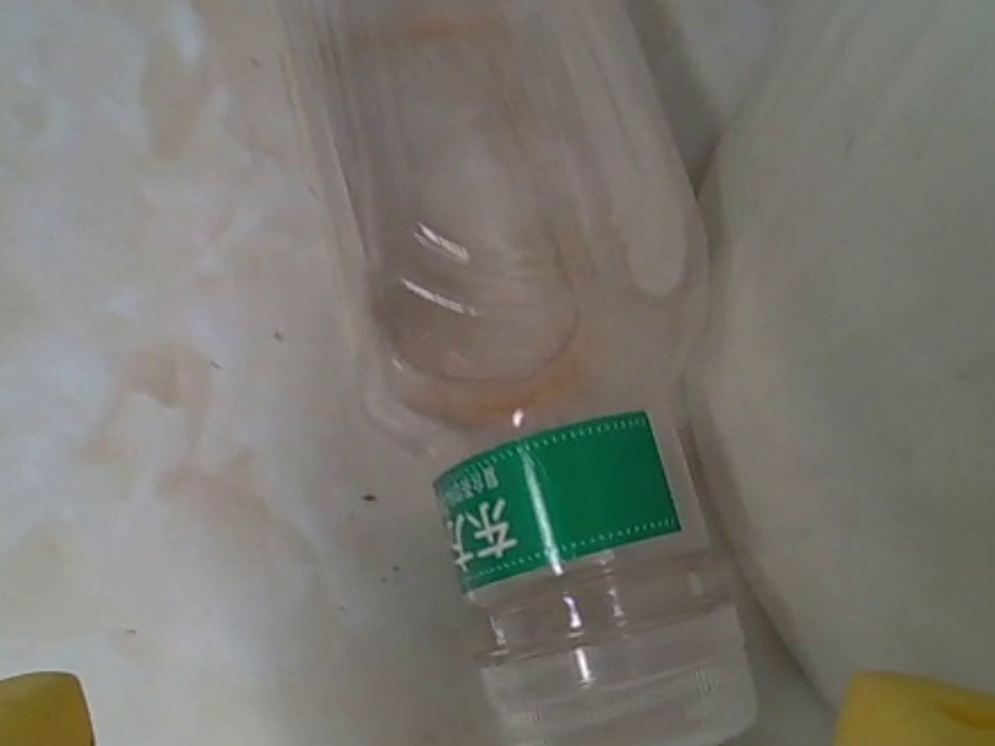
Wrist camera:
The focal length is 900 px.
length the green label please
Around 3cm
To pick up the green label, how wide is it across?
Around 2cm
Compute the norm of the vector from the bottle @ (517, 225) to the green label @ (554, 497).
Around 8cm
